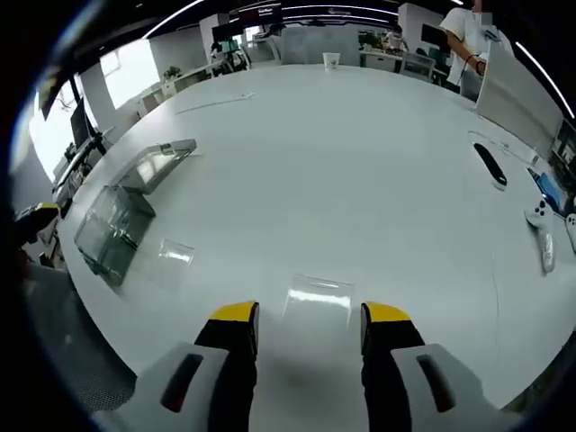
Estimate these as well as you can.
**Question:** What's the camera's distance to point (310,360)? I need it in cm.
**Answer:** 10.4 cm

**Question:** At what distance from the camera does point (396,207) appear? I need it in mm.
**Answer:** 176 mm

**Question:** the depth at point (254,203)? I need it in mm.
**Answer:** 190 mm

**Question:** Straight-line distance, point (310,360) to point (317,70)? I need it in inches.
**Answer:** 34.7 in

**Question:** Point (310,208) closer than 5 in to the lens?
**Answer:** No

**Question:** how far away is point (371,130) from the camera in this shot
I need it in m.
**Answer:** 0.267 m

